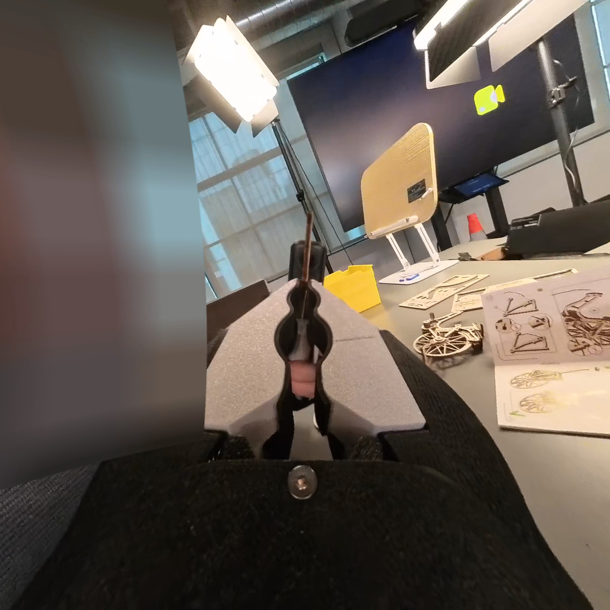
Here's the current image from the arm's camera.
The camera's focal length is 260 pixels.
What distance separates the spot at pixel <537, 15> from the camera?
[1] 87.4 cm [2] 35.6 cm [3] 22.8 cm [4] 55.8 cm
[4] 55.8 cm
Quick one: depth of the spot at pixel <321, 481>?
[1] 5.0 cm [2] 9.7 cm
[1] 5.0 cm
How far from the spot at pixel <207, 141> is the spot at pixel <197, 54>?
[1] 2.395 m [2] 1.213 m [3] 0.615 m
[1] 2.395 m
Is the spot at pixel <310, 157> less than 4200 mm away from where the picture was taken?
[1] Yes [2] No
[1] Yes
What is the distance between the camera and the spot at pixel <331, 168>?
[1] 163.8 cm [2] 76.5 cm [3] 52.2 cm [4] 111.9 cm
[1] 163.8 cm
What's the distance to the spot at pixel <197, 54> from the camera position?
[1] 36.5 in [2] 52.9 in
[1] 36.5 in
